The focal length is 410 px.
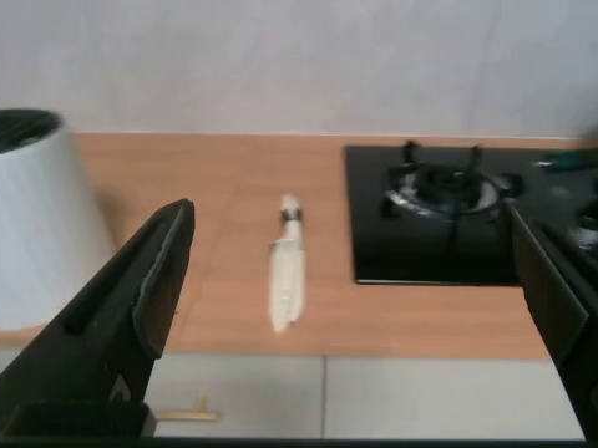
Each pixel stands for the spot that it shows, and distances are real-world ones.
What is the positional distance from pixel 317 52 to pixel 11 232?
65.2 centimetres

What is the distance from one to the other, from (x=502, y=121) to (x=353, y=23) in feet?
1.37

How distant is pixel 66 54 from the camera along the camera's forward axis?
0.87 m

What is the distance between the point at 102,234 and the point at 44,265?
2.96 inches

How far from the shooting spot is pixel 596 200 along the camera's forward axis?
62.3cm

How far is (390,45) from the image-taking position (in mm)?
828

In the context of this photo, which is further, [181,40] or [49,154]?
[181,40]

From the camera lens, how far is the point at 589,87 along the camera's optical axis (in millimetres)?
868

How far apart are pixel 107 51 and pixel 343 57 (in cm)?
49.2

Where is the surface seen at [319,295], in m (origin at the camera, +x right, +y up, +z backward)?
(0.025, -0.084, -0.479)

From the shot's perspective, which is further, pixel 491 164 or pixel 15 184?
pixel 491 164

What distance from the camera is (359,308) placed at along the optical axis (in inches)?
18.38

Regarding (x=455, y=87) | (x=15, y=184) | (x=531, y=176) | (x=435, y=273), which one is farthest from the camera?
(x=455, y=87)

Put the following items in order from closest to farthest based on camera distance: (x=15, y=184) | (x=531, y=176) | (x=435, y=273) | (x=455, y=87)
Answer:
(x=15, y=184)
(x=435, y=273)
(x=531, y=176)
(x=455, y=87)

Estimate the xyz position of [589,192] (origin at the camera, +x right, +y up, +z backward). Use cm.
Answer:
(47.9, 5.2, -64.2)

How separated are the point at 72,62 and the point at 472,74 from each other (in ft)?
2.81

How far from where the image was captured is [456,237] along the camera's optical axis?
1.833 ft

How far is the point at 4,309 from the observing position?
17.70 inches

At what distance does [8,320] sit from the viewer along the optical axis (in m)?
0.46

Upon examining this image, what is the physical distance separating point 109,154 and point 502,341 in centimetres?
71.6

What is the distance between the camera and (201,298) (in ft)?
1.57

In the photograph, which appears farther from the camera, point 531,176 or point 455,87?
point 455,87

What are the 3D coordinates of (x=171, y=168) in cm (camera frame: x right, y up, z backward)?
(-22.3, 9.8, -72.2)
